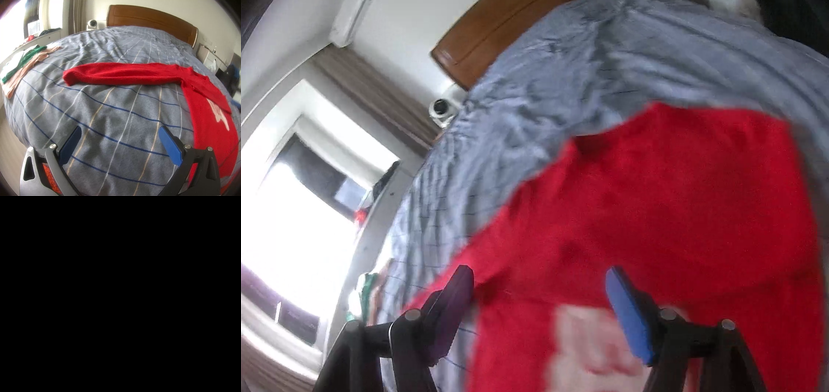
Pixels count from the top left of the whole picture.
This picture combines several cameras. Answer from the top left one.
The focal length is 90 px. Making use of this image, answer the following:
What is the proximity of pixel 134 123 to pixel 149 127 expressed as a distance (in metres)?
0.025

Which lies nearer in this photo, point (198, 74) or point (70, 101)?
point (70, 101)

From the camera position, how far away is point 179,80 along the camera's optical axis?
0.742 ft

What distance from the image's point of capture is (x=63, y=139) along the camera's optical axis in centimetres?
7.1

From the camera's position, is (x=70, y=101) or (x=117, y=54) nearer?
(x=70, y=101)

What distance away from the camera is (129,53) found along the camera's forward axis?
0.342 meters

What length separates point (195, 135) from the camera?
0.394 ft

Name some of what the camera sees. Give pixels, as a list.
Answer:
- pale pink garment (22, 72)
- curved brown wooden headboard (150, 16)

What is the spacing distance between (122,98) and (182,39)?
6.276 ft

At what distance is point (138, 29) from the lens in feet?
3.626

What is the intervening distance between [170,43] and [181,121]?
50.73 inches

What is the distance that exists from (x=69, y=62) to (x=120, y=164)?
0.949 ft

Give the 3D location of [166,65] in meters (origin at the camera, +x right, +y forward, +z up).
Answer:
(0.176, 0.301, 0.129)

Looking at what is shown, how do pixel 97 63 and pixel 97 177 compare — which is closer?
pixel 97 177

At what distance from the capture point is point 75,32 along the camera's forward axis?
1.511 m

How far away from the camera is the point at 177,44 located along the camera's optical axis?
101.9 centimetres

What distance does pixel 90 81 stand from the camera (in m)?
0.181

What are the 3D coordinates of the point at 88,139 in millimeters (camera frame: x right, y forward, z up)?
(-43, 114, -55)
